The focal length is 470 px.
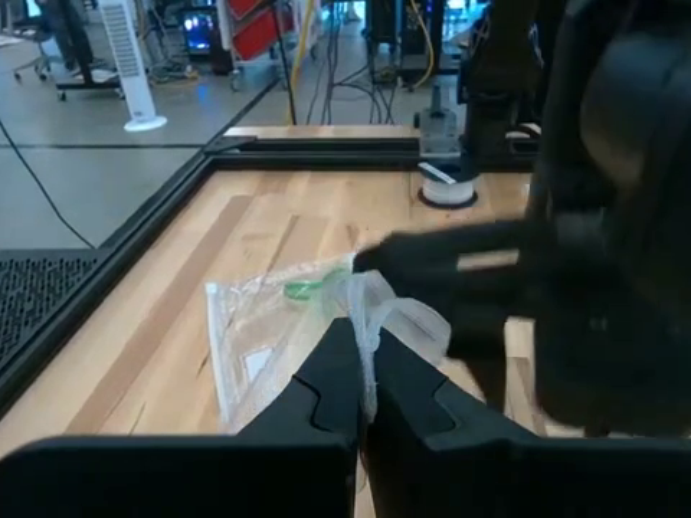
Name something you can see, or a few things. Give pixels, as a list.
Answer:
- green band [314,287]

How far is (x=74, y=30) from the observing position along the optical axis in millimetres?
3382

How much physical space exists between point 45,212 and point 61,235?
30.1cm

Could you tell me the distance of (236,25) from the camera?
3.472 m

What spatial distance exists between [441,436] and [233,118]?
3.392 metres

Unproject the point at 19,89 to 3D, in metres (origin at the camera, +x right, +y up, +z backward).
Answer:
(-3.098, 1.608, -4.203)

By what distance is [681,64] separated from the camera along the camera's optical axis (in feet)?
0.334

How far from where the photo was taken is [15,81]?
4.487 metres

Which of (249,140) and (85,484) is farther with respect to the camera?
(249,140)

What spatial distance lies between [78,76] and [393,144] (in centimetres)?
397.4

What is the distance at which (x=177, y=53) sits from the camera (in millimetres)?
3722

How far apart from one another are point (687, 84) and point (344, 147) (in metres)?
0.574

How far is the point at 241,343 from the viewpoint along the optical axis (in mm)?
358

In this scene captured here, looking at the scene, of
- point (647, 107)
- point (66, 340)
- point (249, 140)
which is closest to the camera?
point (647, 107)

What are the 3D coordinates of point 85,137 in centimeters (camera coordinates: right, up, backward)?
(-175.8, 82.3, -303.2)

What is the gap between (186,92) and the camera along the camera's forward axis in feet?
12.568

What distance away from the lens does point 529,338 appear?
1.172ft

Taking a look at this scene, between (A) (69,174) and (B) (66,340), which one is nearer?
(B) (66,340)
